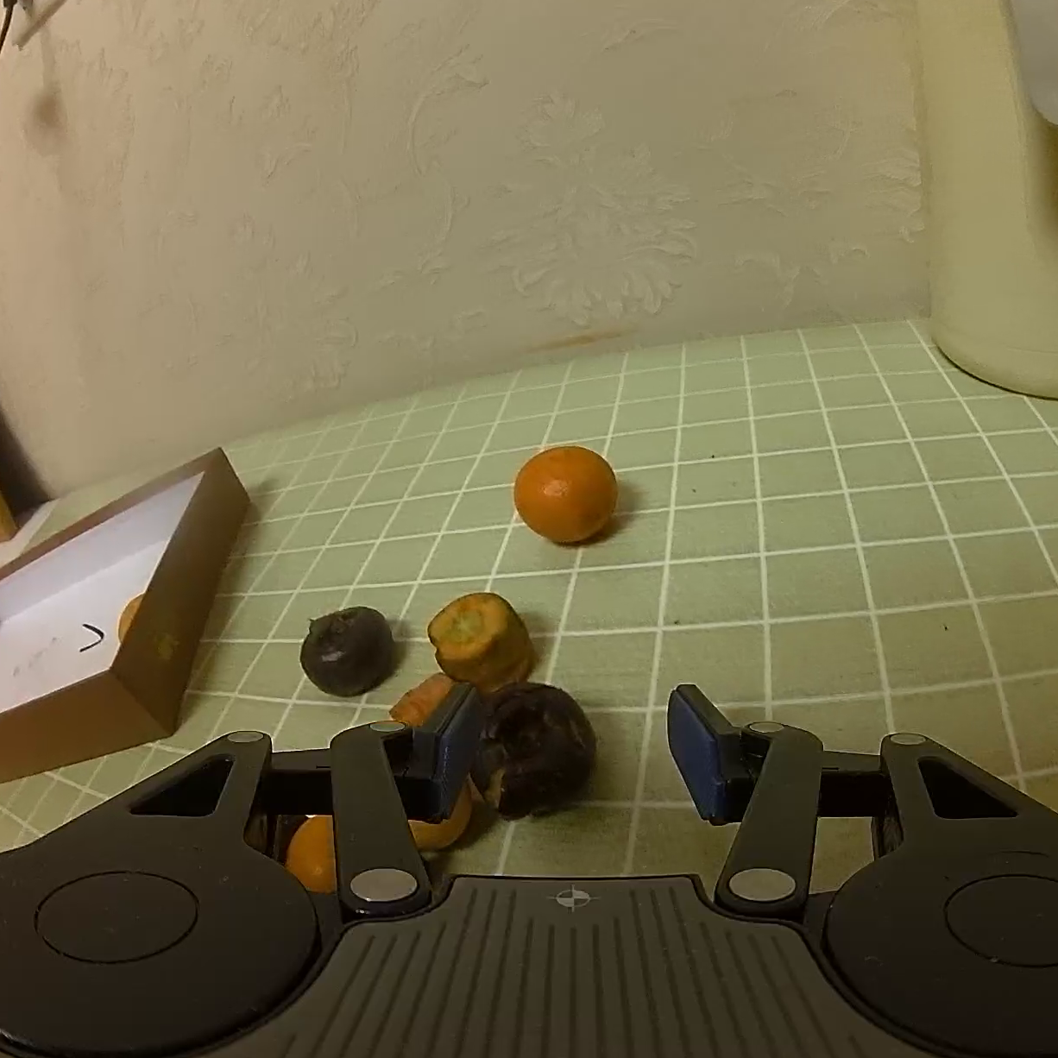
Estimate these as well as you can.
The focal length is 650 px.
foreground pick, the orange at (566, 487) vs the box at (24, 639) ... The orange.
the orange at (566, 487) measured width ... 0.042 meters.
